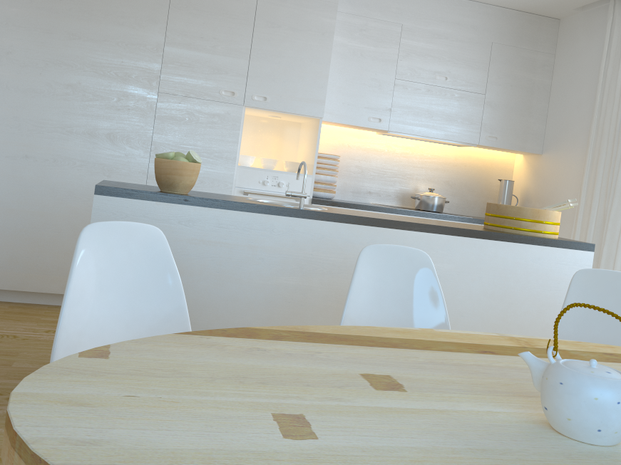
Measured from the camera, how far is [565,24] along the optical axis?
5181mm

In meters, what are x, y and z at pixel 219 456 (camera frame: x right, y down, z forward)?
(-0.11, 0.28, 0.81)

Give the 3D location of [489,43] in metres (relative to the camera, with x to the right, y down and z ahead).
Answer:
(1.47, -1.55, 5.11)

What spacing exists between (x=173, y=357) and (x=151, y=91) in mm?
3419

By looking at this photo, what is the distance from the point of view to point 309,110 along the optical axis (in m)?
4.57

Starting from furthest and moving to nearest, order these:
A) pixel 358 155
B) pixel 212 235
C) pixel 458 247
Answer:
pixel 358 155
pixel 458 247
pixel 212 235

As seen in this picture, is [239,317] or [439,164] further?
[439,164]

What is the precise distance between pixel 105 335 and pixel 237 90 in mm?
3007

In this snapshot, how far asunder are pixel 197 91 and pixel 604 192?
2.96 metres

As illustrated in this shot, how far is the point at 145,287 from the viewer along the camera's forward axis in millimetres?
1792

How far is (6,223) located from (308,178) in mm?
2089

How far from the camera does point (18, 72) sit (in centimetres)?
403

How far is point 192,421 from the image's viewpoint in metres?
0.90

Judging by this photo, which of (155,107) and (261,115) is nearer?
(155,107)

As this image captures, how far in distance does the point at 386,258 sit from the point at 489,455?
124 cm

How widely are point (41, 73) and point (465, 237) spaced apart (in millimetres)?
2927

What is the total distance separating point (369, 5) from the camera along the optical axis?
4804 mm

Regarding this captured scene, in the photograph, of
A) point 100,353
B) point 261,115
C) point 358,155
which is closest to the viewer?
point 100,353

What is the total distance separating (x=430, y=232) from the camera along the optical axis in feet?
9.70

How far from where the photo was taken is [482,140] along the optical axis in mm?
5187

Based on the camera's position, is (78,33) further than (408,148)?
No

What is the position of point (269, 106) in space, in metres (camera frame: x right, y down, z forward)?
(-0.30, -0.91, 4.49)

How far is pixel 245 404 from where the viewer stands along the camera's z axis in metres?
0.99
